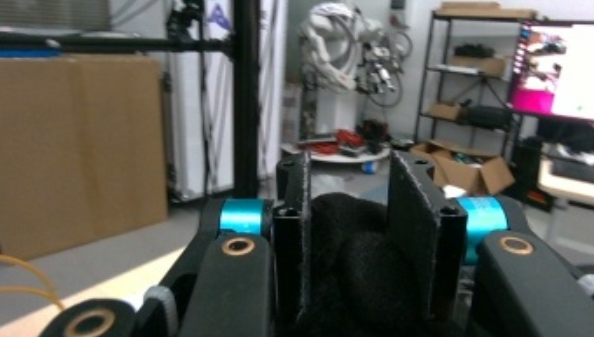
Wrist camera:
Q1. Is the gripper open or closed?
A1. Partly open

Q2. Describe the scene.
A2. A black gripper with bright blue parts is in the foreground, with a fuzzy black item at its jaws. Behind it is a cluttered workshop or lab with a large cardboard box on the left and a white robot arm in the middle. Shelves, an open cardboard box and a bright screen are on the right.

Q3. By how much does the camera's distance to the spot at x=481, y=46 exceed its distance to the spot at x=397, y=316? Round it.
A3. 280 cm

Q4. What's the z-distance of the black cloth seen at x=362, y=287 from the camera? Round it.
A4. 9 cm

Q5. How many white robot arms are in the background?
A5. One

